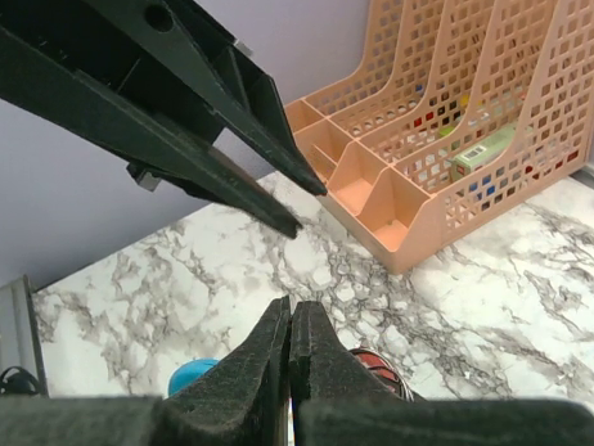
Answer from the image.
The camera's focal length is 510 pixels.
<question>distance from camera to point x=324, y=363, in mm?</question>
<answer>About 94mm from the camera.</answer>
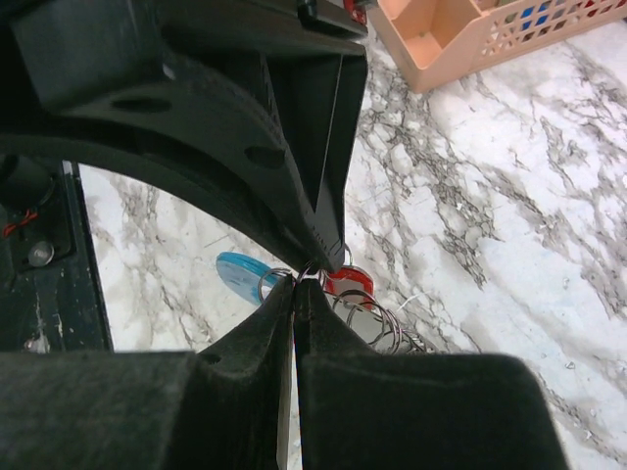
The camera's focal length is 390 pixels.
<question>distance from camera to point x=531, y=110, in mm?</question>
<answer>About 449mm from the camera.</answer>
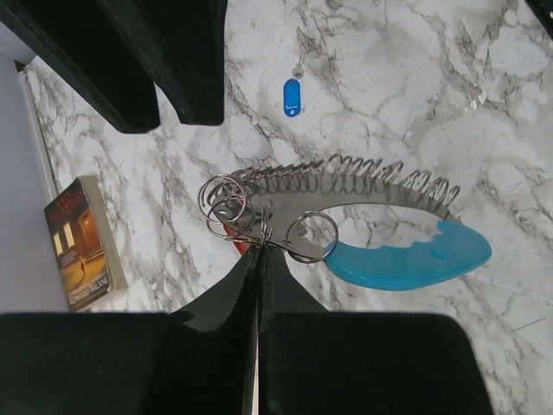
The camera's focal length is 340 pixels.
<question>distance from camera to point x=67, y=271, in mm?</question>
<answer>About 564mm from the camera.</answer>
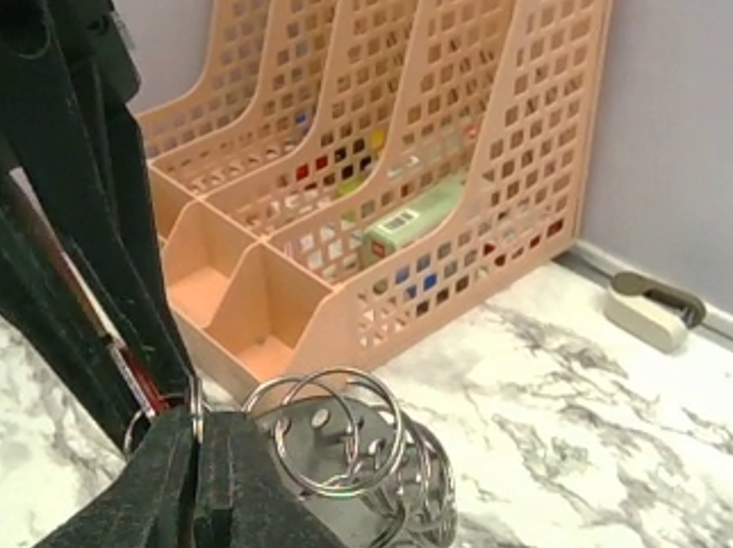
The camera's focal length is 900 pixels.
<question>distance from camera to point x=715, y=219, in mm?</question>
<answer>About 677mm from the camera.</answer>
